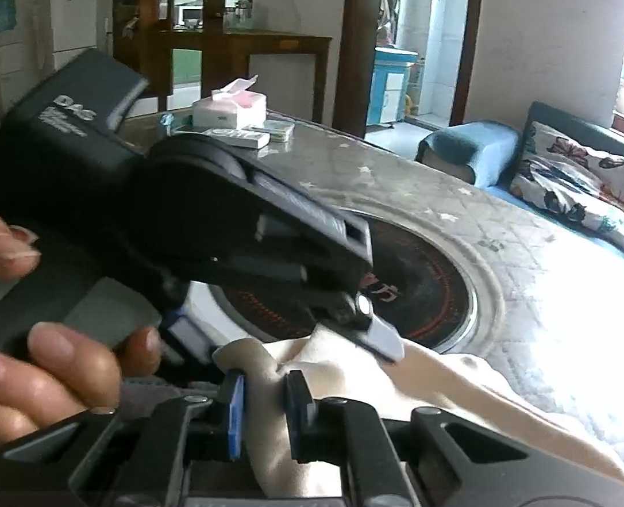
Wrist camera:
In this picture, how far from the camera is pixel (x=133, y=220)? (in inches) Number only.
5.2
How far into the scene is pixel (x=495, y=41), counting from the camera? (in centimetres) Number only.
186.7
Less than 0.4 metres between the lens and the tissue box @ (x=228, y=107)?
No.
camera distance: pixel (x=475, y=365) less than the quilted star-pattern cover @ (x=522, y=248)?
Yes.
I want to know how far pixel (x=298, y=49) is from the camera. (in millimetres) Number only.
2503
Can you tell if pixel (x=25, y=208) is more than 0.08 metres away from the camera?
Yes.
